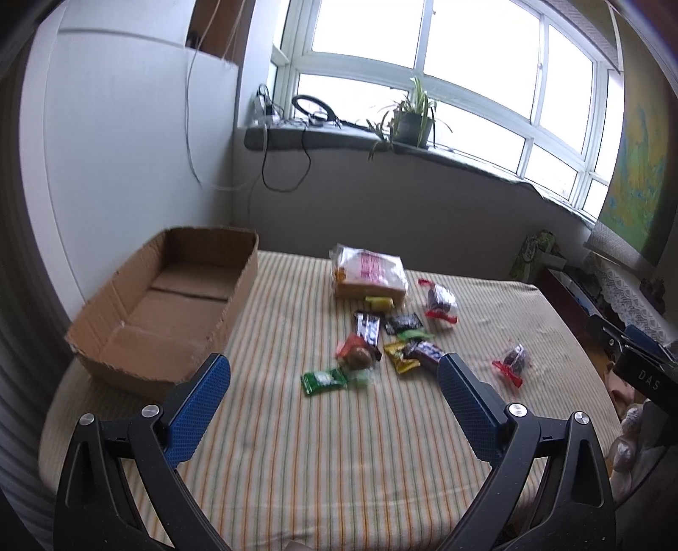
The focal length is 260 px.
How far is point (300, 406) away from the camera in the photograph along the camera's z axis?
22.3 centimetres

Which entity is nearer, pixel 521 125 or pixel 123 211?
pixel 123 211

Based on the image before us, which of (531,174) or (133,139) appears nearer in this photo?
(133,139)

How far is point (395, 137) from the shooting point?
66.4 cm

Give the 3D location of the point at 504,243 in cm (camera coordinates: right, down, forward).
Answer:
(64.6, -14.2, 82.7)

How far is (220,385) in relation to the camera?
0.095 metres

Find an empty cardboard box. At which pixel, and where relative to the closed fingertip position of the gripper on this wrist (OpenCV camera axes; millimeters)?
[170,305], offset (-215, -2, 163)

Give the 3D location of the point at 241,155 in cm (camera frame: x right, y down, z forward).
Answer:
(-27.4, -37.3, 67.4)

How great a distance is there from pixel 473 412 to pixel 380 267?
312mm

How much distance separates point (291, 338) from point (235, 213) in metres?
0.622

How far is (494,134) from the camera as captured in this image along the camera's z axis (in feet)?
3.986

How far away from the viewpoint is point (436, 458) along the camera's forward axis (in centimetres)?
18.7

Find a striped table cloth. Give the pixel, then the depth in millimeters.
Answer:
(297, 445), 190 millimeters

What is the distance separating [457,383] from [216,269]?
1.208 feet

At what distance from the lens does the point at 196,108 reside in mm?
409

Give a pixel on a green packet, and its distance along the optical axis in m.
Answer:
(322,380), 0.248 m

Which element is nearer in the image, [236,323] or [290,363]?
[290,363]

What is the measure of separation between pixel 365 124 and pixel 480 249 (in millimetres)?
857

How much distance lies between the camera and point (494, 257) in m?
0.864

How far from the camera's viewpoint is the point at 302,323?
316 mm
